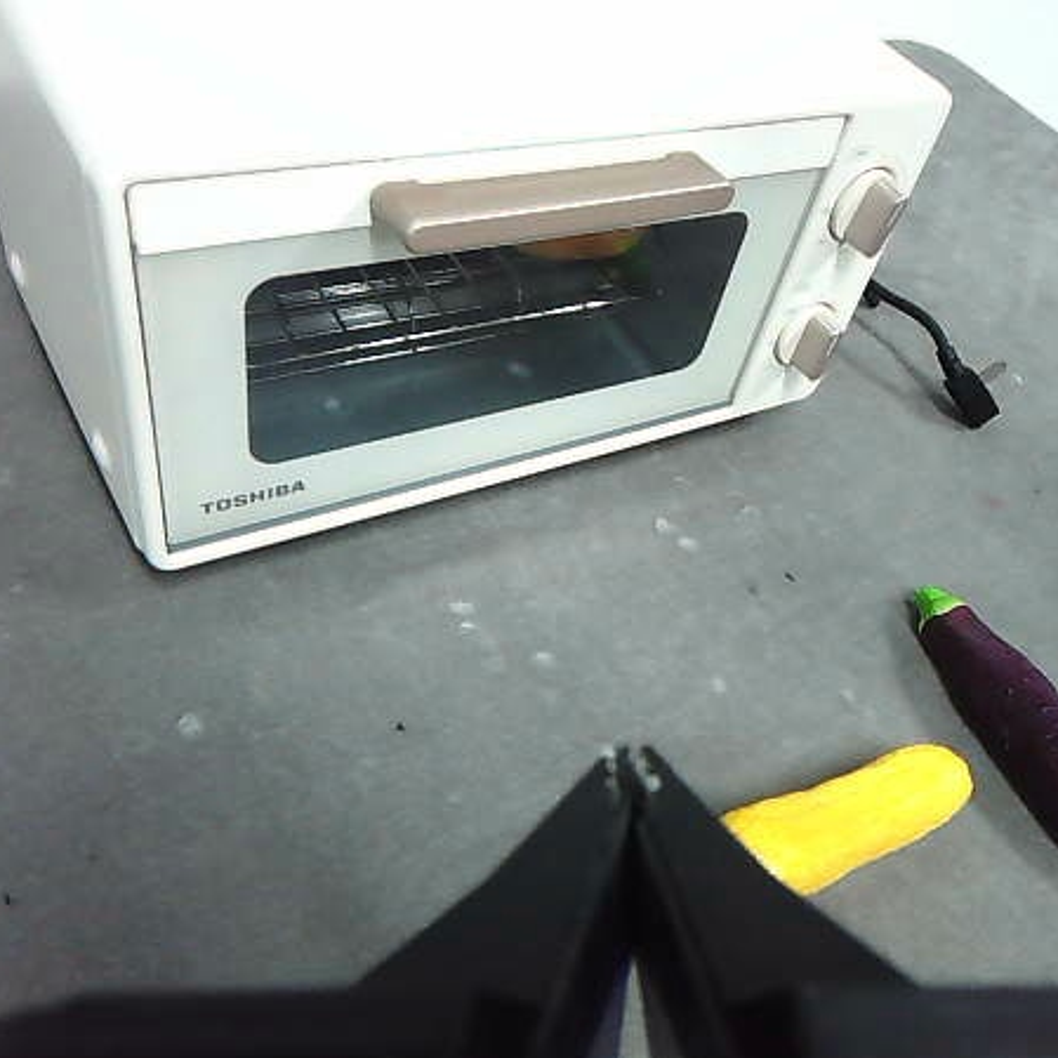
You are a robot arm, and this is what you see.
(1) How wide does the handle measure?
A. 0.156 meters
B. 0.043 meters
C. 0.023 meters
D. 0.082 meters
Solution: C
(2) Depth reading at the handle?
A. 0.369 meters
B. 0.098 meters
C. 0.190 meters
Solution: A
